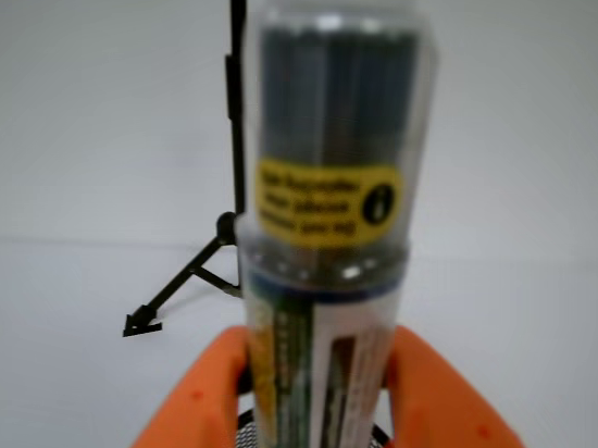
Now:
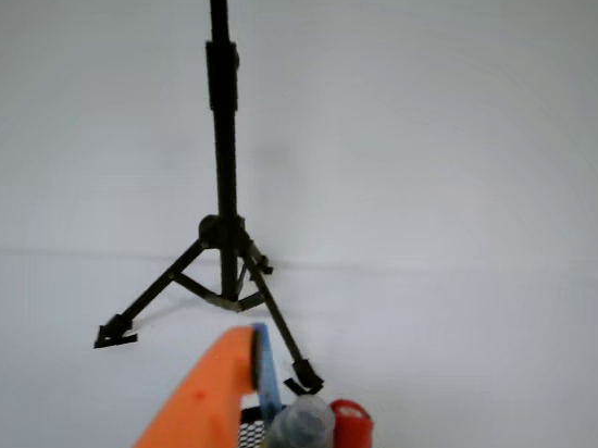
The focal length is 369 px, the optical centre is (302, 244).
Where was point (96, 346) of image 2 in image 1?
[125, 334]
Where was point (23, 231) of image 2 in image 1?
[49, 223]
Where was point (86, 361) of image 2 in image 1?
[116, 348]
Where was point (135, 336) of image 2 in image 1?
[160, 325]
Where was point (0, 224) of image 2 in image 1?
[28, 217]
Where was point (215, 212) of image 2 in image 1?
[232, 210]
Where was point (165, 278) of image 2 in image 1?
[186, 273]
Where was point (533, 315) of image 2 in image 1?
[534, 306]
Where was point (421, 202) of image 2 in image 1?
[428, 196]
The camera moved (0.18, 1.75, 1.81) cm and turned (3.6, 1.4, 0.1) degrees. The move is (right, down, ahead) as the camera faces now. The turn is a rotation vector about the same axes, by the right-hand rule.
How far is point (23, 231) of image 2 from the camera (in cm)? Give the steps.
Same point in image 1: (49, 223)
Lens distortion: small
Without the rotation = (49, 223) rotated by (-3.6, -1.4, -0.1) degrees = (36, 247)
Disparity in y = 247 - 231 = 16 px
Pixels from centre = 247 - 244 = 3 px
Depth = (focal length · move down - pixels from centre · move ahead) / disparity = (369 · 1.75 - 3 · 1.81) / 16 = (645.75 - 5.43) / 16 = 640.32 / 16 = 40.0 cm
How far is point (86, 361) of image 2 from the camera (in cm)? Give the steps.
Same point in image 1: (116, 348)
Lens distortion: small
Without the rotation = (116, 348) rotated by (-3.6, -1.4, -0.1) degrees = (101, 375)
Disparity in x = 101 - 86 = 15 px
Pixels from centre = 101 - 302 = -201 px
Depth = (focal length · move right - pixels from centre · move ahead) / disparity = (369 · 0.18 - (-201) · 1.81) / 15 = (66.42 - (-363.81)) / 15 = 430.23 / 15 = 28.7 cm
